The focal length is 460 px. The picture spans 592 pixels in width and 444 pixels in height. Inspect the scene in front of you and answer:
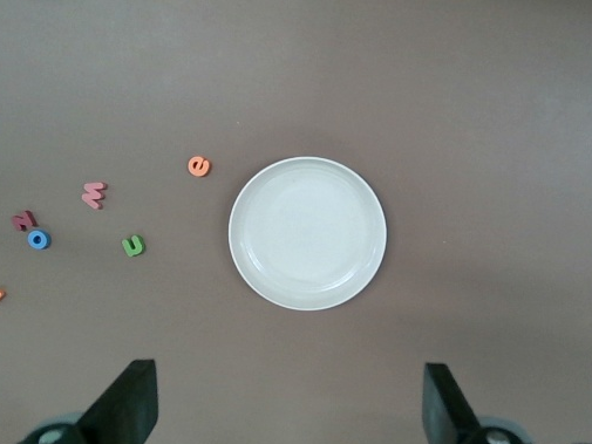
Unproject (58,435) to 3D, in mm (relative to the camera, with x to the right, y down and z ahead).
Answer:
(-57, 51, 113)

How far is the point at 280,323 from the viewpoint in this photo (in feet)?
2.050

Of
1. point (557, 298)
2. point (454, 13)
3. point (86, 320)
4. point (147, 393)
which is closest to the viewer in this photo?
point (147, 393)

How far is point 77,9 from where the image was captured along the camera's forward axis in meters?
0.569

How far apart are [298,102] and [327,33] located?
9.1cm

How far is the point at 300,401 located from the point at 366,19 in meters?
0.516

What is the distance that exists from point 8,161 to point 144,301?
0.255 m

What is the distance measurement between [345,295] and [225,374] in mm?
206

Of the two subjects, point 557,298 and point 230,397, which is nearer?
point 557,298

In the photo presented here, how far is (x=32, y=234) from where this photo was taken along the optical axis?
24.42 inches

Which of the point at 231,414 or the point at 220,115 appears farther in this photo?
the point at 231,414

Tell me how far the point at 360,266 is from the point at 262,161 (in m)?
0.186

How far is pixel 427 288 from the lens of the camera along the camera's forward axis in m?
0.599

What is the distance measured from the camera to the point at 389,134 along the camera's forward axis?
1.856ft

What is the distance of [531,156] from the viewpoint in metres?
0.556

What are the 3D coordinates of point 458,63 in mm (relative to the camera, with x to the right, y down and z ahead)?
(202, -196, 543)

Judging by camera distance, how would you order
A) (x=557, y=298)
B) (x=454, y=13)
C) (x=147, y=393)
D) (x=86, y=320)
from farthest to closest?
(x=86, y=320), (x=557, y=298), (x=454, y=13), (x=147, y=393)

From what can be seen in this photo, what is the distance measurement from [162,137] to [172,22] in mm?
143

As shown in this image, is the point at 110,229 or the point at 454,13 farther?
the point at 110,229

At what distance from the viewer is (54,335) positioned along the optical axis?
654 mm

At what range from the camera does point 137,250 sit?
61.6 centimetres

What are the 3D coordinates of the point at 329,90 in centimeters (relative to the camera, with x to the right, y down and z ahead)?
(4.3, -16.5, 56.2)

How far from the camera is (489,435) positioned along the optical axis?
0.344 feet
